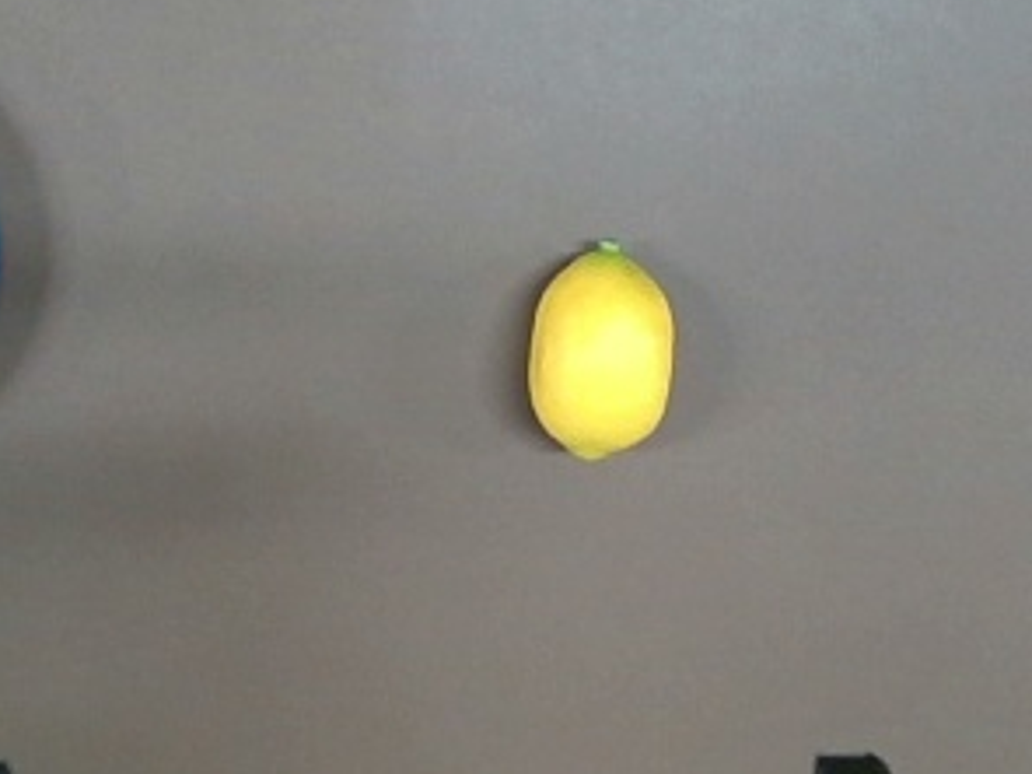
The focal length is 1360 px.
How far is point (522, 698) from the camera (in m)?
0.64
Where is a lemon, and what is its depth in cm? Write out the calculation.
Position in the image: (606, 313)
Edge pixels: (591, 460), (612, 244)
Apparent size = √((612 − 591)² + (460 − 244)²) = 217 px
Physical size ≈ 9.3 cm
Depth = focal length × physical size / apparent size = 1360 × 9.3 / 217 = 58.3 cm
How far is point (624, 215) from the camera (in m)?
0.61
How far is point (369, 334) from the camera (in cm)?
61.2
